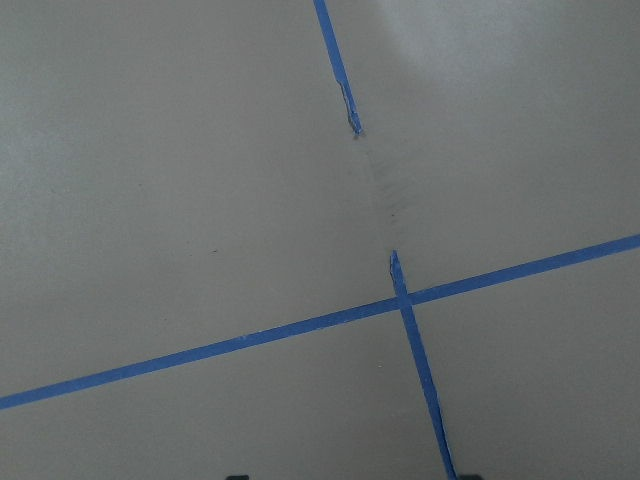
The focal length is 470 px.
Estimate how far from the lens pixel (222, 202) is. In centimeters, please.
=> ~40.9cm.
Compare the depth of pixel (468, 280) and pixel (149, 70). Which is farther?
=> Pixel (149, 70).
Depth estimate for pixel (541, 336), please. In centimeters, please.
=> ~36.3cm.
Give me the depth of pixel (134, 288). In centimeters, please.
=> ~40.5cm.
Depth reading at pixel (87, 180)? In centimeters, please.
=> ~42.7cm.
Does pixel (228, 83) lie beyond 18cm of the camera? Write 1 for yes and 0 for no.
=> 1
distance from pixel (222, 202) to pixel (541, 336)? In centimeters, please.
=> ~28.4cm.
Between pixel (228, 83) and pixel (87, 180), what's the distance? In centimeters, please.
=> ~15.7cm.
